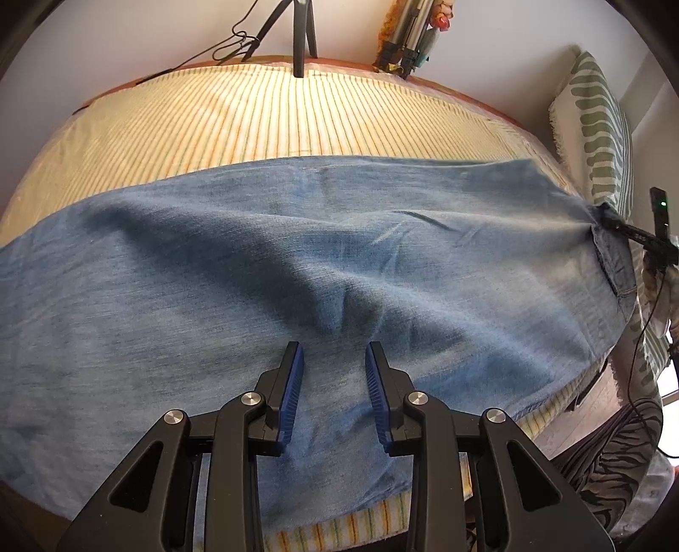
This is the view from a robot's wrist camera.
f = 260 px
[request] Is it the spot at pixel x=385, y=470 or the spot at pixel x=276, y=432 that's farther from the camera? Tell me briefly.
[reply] I'd go with the spot at pixel x=385, y=470.
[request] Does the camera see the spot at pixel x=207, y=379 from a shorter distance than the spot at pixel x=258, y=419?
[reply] no
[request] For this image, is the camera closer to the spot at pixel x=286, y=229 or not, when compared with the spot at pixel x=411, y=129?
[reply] yes
